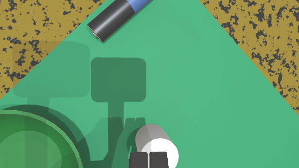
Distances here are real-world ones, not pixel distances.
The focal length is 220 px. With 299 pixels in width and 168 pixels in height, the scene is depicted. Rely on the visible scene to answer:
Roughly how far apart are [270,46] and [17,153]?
0.278 metres

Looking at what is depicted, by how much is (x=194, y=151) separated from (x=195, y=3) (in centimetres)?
15.5

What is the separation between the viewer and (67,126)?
21.7cm

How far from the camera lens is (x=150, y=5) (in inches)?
8.70

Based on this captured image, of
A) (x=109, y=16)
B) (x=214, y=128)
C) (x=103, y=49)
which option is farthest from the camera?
(x=214, y=128)

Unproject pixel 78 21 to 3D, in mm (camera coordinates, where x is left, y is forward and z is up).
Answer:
(68, 213, 60)

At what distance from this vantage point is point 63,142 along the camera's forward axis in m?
0.206

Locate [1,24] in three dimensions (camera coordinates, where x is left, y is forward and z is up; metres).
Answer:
(0.136, 0.204, 0.055)

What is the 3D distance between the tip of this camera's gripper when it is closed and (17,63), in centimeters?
16.5

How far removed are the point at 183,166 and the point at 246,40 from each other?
0.151 meters

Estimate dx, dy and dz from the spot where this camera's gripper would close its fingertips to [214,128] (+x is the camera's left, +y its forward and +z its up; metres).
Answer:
(-0.071, 0.123, -0.008)

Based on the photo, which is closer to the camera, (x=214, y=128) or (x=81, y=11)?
(x=81, y=11)

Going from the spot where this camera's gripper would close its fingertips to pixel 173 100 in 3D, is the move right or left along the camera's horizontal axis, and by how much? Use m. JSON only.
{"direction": "right", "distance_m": 0.025}

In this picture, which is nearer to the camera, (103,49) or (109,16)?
(109,16)

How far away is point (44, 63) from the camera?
0.211m

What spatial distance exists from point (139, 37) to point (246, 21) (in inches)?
4.58

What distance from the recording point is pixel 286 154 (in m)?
0.253

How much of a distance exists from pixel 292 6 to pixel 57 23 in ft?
0.807

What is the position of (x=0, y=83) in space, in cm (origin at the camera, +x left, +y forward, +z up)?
(13.9, 20.7, 0.1)

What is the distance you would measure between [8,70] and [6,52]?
0.63 inches

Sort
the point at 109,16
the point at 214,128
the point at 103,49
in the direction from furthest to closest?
1. the point at 214,128
2. the point at 103,49
3. the point at 109,16

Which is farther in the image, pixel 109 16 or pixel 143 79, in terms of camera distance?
pixel 143 79

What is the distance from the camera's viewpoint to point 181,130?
0.234m

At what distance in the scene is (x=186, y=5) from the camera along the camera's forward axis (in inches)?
8.89

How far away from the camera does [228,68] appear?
236mm

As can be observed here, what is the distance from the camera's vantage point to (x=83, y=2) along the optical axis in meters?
0.212
